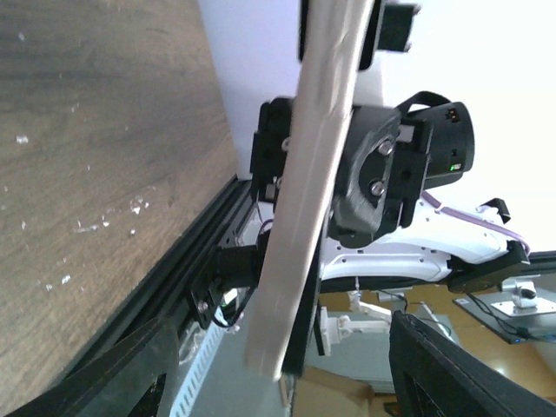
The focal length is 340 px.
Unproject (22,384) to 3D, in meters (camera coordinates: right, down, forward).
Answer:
(-0.164, 0.109, 0.213)

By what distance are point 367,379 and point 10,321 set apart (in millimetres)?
3508

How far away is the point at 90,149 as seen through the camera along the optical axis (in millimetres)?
300

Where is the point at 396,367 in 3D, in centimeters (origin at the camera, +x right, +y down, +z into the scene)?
(3.1, 4.2, 9.1)

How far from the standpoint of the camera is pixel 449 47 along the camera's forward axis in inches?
24.66

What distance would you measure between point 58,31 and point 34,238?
6.95 inches

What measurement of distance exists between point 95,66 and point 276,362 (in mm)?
334

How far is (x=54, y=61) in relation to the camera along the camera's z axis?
0.273 m

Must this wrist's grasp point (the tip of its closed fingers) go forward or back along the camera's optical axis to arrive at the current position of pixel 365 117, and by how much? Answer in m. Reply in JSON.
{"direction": "forward", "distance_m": 0.069}

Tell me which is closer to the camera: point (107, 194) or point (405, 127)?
point (405, 127)

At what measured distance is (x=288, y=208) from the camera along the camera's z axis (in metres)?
0.091

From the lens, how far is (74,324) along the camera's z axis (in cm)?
25.7

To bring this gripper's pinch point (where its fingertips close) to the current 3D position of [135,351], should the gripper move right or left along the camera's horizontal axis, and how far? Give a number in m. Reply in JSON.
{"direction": "left", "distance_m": 0.031}

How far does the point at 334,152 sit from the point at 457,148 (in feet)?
0.721

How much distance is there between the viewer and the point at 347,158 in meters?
0.128

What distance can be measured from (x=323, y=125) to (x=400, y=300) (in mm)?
847

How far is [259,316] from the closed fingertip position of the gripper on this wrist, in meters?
0.010

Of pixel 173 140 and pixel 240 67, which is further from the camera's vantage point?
pixel 240 67

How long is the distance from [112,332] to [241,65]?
0.568 m

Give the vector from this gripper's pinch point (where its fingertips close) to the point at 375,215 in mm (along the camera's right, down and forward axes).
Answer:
(50, -32, 88)

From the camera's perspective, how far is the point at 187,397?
39.1cm

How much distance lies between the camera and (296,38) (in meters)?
0.662

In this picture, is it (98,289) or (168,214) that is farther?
(168,214)

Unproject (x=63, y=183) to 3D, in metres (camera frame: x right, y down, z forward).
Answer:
(-0.172, -0.022, 0.266)

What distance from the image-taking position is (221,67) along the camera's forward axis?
0.695 metres

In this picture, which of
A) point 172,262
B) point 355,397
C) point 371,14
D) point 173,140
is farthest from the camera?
point 355,397

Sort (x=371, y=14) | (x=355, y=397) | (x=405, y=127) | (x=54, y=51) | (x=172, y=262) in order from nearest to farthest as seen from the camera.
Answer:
1. (x=371, y=14)
2. (x=405, y=127)
3. (x=54, y=51)
4. (x=172, y=262)
5. (x=355, y=397)
